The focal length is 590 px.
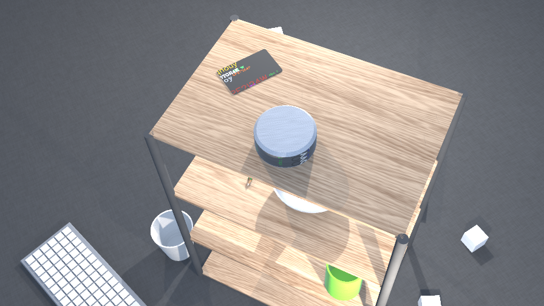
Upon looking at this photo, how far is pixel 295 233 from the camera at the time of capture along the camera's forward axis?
0.93m

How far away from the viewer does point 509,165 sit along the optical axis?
4.532 ft

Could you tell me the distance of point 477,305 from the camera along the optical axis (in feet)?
3.94

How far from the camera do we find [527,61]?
1554 mm

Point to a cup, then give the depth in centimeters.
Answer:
[170,235], 129.8 centimeters

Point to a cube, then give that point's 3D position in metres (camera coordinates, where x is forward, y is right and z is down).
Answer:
[474,238], at (1.244, 0.426, 0.181)

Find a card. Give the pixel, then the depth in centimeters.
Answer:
(249, 71), 89.1 centimeters

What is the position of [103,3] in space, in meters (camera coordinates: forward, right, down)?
(1.742, -0.497, -0.441)

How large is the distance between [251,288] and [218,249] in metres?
0.18

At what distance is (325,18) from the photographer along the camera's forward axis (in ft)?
5.48

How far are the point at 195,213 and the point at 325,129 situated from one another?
598 mm

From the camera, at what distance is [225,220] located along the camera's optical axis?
3.722 feet

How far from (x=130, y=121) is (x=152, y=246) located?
0.36 metres

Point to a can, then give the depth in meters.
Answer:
[285,136], 0.781 meters

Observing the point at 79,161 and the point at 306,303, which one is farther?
the point at 79,161

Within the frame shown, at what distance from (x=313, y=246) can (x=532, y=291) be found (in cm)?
57.4

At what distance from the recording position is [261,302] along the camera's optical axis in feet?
4.01

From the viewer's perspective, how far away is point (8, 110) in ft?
5.03

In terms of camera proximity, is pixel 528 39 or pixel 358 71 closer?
pixel 358 71

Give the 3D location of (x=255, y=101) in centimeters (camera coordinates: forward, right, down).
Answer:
(86.0, -2.3, -7.5)
